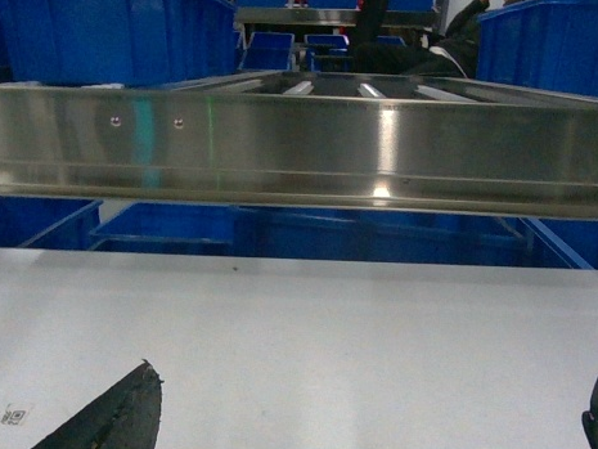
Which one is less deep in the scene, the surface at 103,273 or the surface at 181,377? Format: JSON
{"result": "surface at 181,377"}
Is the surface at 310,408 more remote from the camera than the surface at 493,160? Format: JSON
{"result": false}
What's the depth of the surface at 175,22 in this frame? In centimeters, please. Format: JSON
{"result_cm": 94}
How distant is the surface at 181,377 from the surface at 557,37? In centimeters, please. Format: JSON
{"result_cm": 85}
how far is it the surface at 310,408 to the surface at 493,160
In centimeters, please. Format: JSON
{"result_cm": 27}
